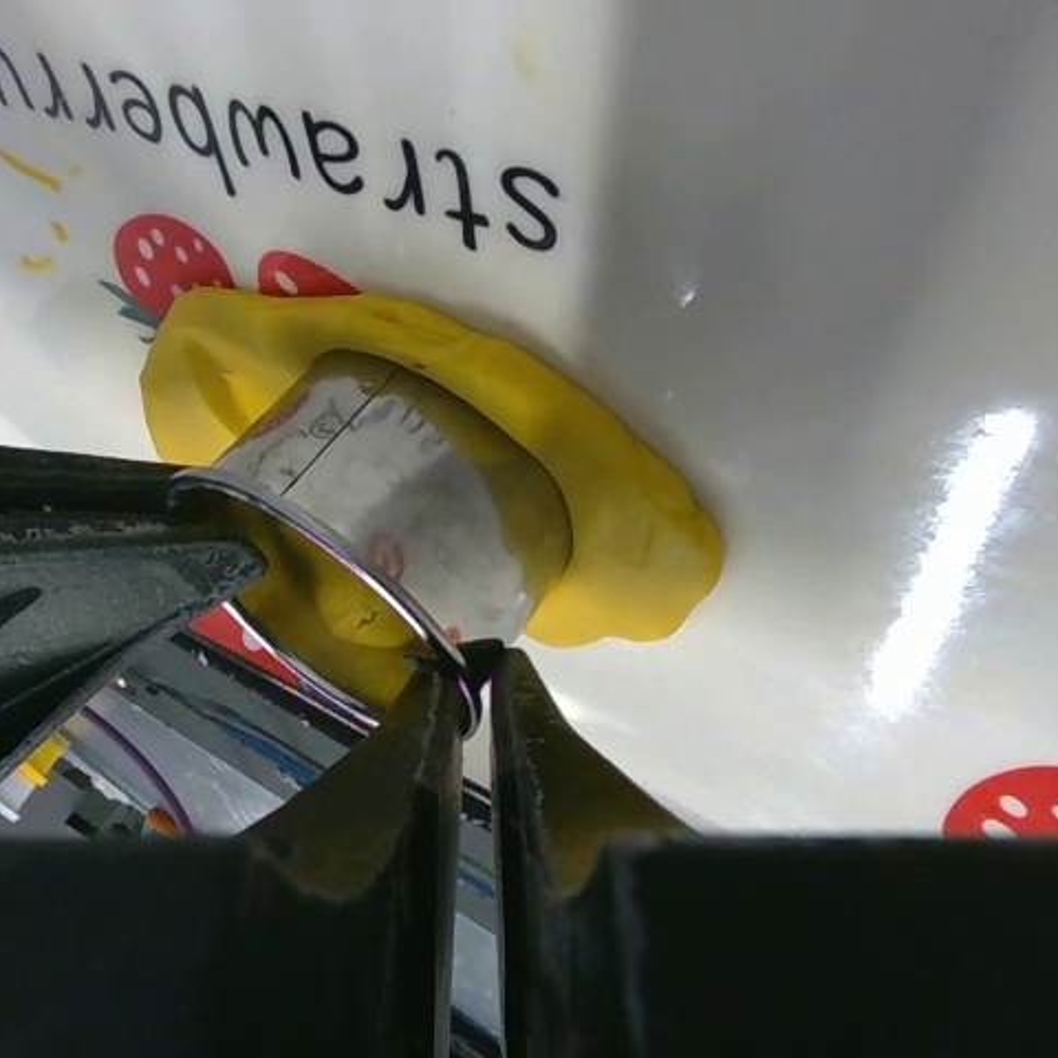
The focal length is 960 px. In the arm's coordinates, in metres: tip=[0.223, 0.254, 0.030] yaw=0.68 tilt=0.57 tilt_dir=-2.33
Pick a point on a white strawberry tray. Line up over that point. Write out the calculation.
White strawberry tray: pixel (957, 258)
Where the gripper would land: (522, 594)
Error right in the picture ≈ 0.039 m
Error up in the picture ≈ 0.074 m
Picture right, in the arm's axes = (cos(yaw), sin(yaw)) = (cos(0.68), sin(0.68)) = (0.778, 0.629)
Picture up, in the arm's axes = (-sin(yaw), cos(yaw)) = (-0.629, 0.778)
Move = error right · picture right + error up · picture up = 0.039 · (0.778, 0.629) + 0.074 · (-0.629, 0.778) = (-0.016, 0.082) m
New position = tip + move = (0.223, 0.254) + (-0.016, 0.082) = (0.207, 0.336) m
Length of the move = √((-0.016)² + 0.082²) = 0.084 m
Lined up before moving (within 0.02 m)? 0.084 ≥ 0.02, so no
